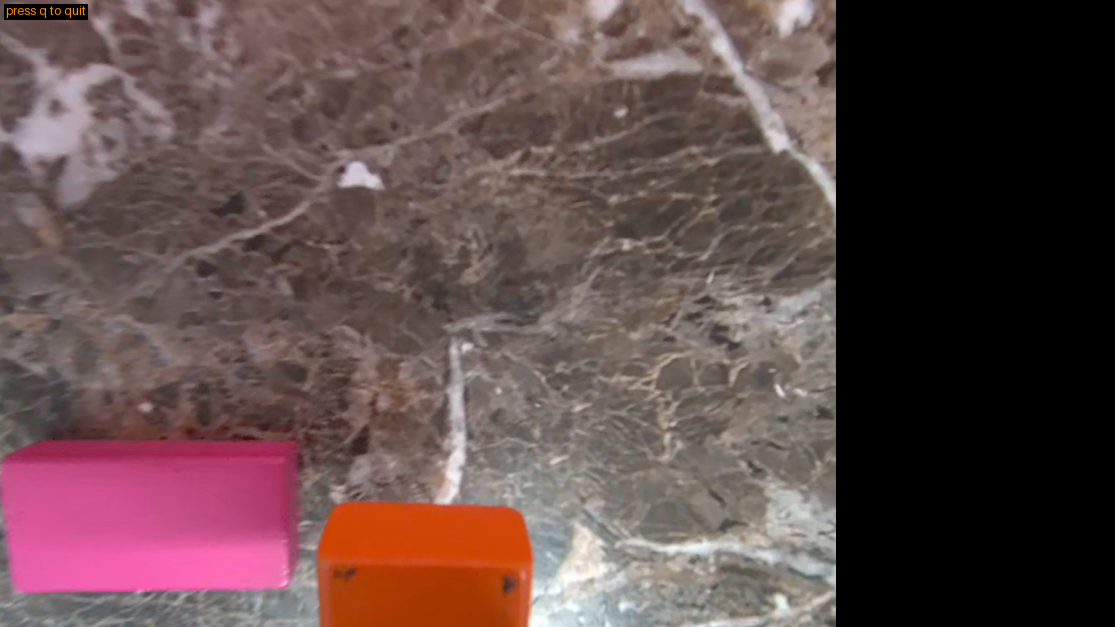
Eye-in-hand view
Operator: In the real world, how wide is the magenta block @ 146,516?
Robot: My estimate is 31 millimeters.
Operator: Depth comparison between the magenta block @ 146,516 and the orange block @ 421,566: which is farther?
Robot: I think the magenta block.
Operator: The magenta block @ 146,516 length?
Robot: About 62 millimeters, I think.
